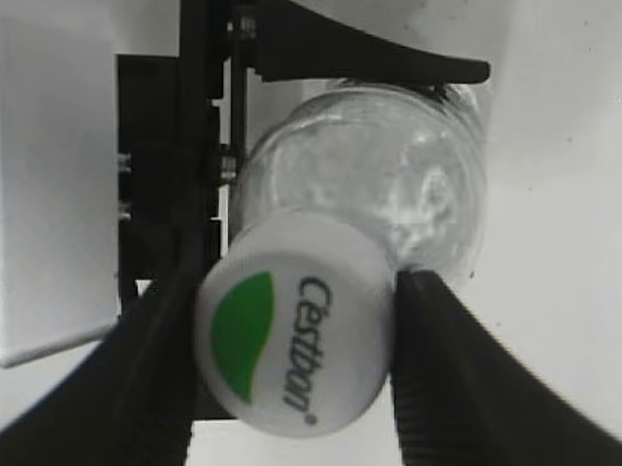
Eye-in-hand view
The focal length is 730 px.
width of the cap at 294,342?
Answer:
3.0 cm
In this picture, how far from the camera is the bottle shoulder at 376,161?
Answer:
16.8 cm
